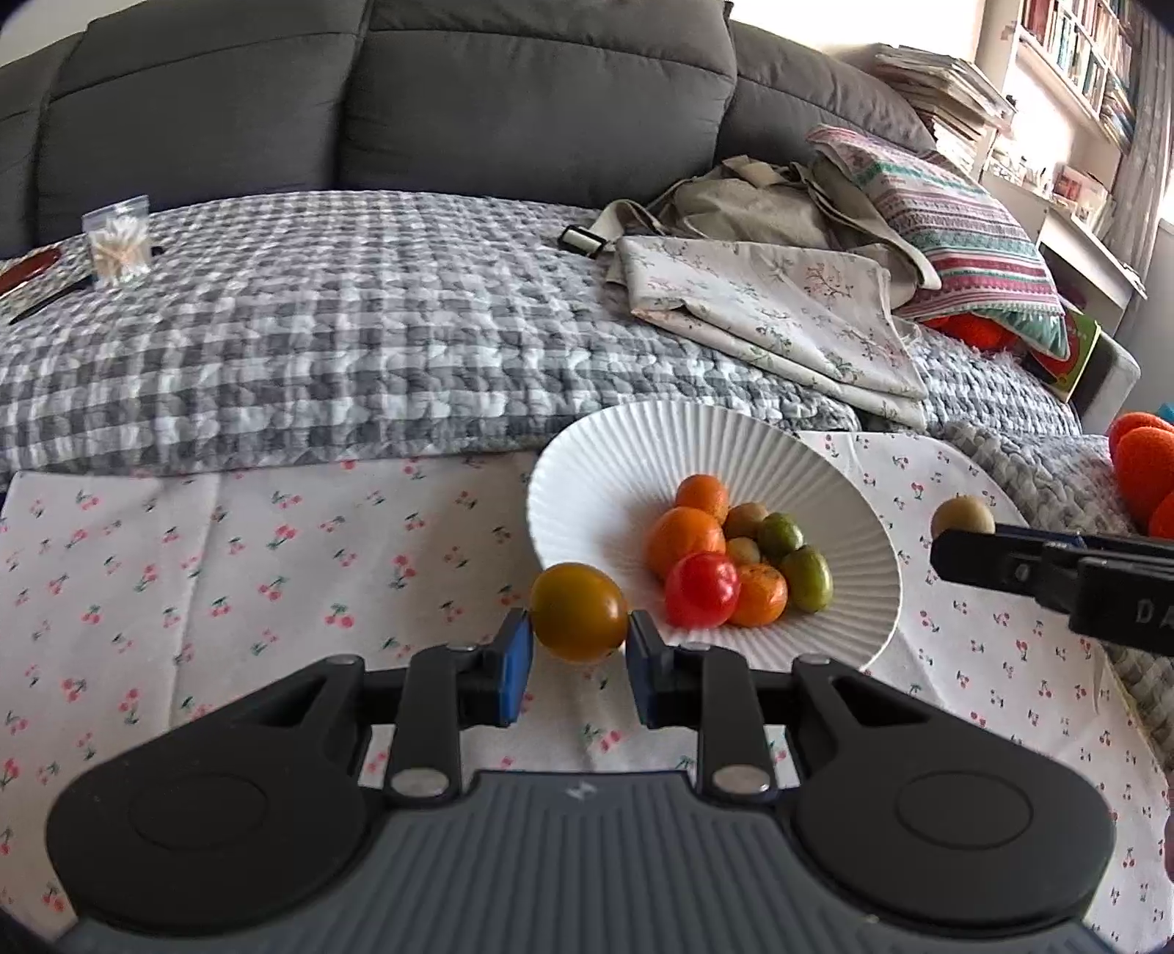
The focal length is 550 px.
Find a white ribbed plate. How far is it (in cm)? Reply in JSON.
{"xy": [609, 475], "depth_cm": 32.3}
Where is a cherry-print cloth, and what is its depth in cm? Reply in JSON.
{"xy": [152, 601], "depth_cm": 22.3}
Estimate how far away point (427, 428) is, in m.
0.328
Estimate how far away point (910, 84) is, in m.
0.800
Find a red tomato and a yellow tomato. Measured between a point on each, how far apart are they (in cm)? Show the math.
Red tomato: at (703, 588), depth ~ 24.1 cm
Yellow tomato: at (577, 604), depth ~ 14.2 cm
Offset across the image ~ 5.8 cm
Depth offset = 24.1 - 14.2 = 9.9 cm
Distance = sqrt(offset across the image**2 + depth offset**2) = sqrt(5.8**2 + 9.9**2) = 11.5 cm
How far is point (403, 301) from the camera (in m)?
0.357
